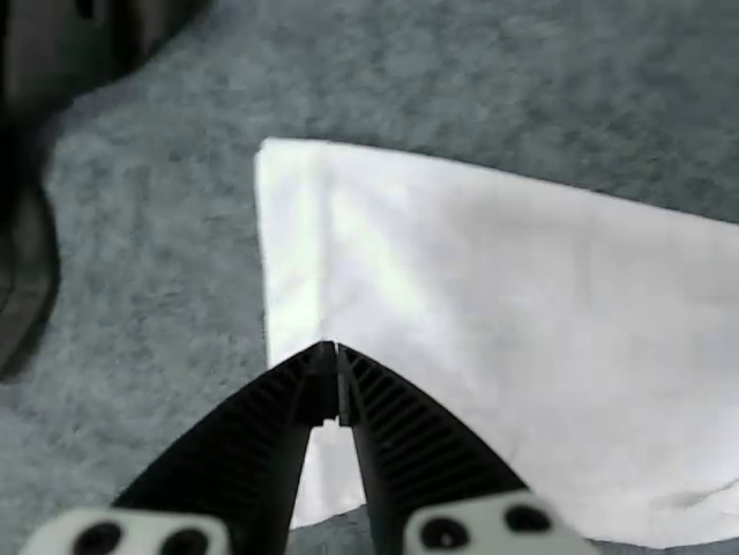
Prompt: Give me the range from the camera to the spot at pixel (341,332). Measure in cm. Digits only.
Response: 18.1

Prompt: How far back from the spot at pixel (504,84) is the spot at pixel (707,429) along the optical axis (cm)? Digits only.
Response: 5.6

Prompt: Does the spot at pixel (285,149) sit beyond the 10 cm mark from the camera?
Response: Yes.

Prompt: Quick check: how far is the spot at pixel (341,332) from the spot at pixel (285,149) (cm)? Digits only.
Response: 6.5

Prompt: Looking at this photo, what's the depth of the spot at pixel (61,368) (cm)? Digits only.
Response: 18.8

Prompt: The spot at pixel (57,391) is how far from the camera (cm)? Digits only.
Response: 19.3

